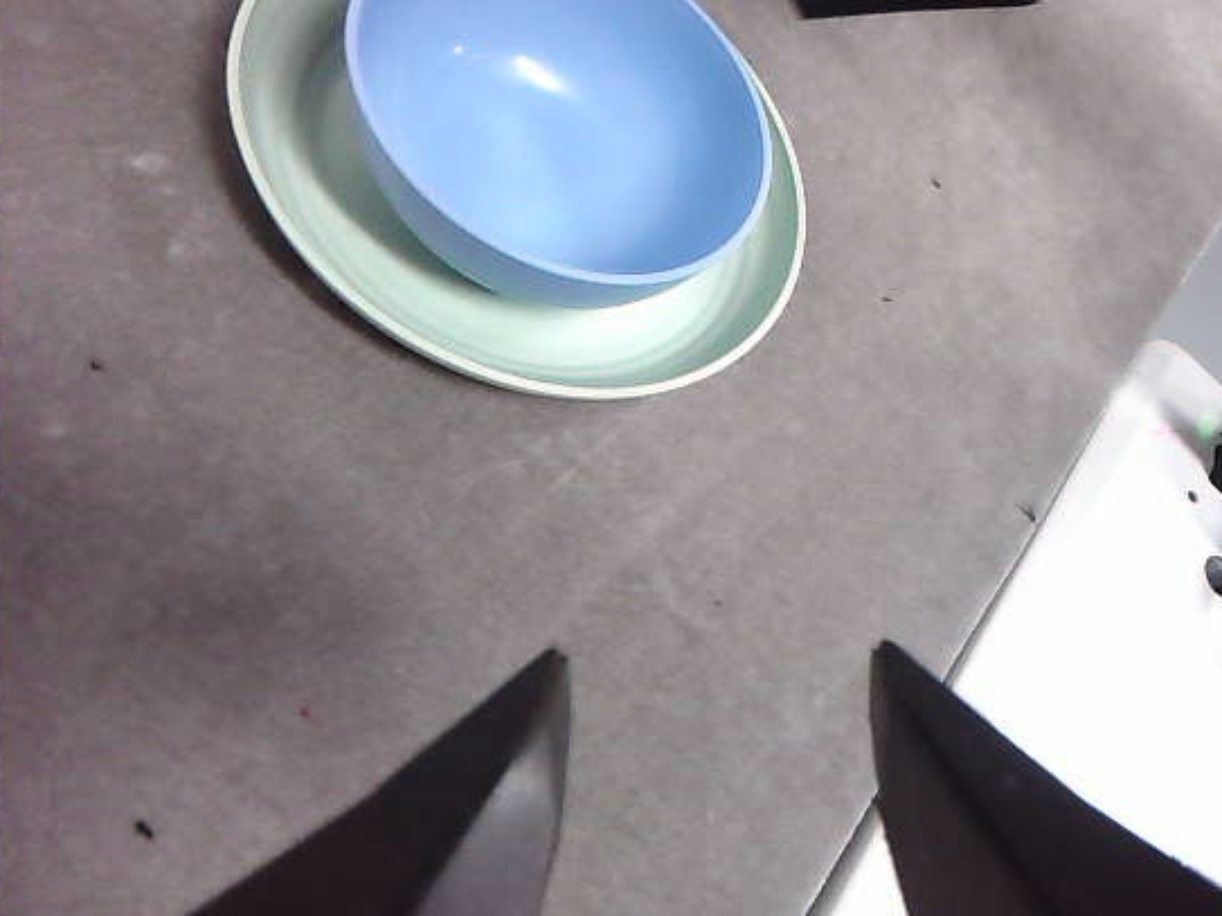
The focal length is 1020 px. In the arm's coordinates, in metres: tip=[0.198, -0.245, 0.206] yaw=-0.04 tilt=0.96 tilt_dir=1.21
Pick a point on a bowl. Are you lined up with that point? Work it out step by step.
Bowl: at (552, 104)
Where the gripper would land if it went straight down: (448, 873)
Error right in the picture ≈ 0.000 m
Error up in the picture ≈ 0.264 m
Picture right, in the arm's axes = (cos(yaw), sin(yaw)) = (cos(-0.04), sin(-0.04)) = (0.999, -0.040)
Picture up, in the arm's axes = (-sin(yaw), cos(yaw)) = (0.040, 0.999)
Move = error right · picture right + error up · picture up = 0.000 · (0.999, -0.040) + 0.264 · (0.040, 0.999) = (0.011, 0.264) m
New position = tip + move = (0.198, -0.245) + (0.011, 0.264) = (0.209, 0.019) m
Distance to move = √(0.011² + 0.264²) = 0.264 m
Lined up (within 0.02 m)? 0.264 ≥ 0.02, so no
